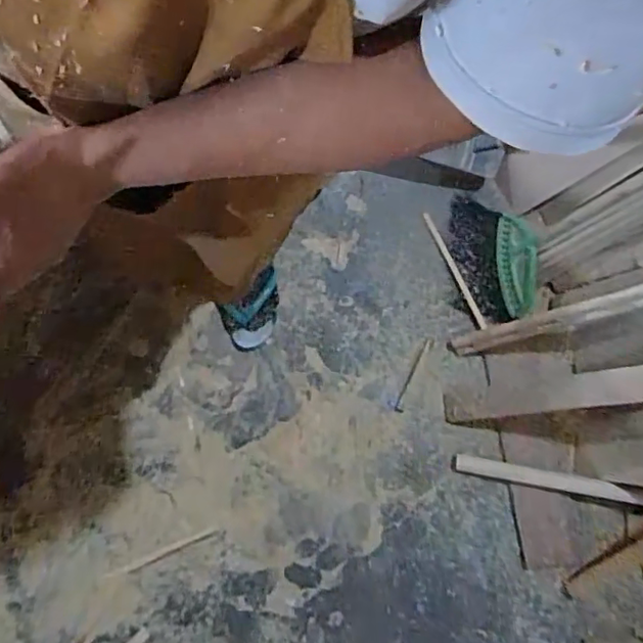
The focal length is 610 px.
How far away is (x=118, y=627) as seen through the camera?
3.807 ft

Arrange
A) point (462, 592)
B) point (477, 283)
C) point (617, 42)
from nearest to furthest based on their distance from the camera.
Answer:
point (617, 42)
point (462, 592)
point (477, 283)

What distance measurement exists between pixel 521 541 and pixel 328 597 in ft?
1.172

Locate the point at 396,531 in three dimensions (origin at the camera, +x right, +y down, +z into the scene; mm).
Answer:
(132, 349, 1211)

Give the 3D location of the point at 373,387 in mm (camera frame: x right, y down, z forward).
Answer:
(101, 110, 1260)

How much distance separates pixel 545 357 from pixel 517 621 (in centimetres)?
44.8

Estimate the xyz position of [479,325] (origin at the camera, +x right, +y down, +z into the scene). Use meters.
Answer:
(0.325, -0.009, 1.294)

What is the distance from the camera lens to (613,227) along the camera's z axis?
4.033 ft

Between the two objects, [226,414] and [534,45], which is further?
[226,414]

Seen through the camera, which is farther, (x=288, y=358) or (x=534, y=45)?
(x=288, y=358)

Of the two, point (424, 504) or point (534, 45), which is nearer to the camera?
point (534, 45)

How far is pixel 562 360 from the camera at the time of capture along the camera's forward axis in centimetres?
126.0

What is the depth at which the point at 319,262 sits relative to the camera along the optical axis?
1326 mm

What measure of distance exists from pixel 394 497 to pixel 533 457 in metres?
0.276

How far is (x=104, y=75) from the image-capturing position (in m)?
0.319

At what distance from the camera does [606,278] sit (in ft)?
4.010

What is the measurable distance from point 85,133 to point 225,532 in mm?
967

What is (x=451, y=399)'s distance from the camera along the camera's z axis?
125.9 cm

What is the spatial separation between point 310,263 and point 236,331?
21.3 cm

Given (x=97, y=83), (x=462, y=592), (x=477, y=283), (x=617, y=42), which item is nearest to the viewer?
(x=617, y=42)

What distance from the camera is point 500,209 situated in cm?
136.4

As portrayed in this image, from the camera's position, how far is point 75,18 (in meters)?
0.265

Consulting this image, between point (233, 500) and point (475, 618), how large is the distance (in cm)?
45.9
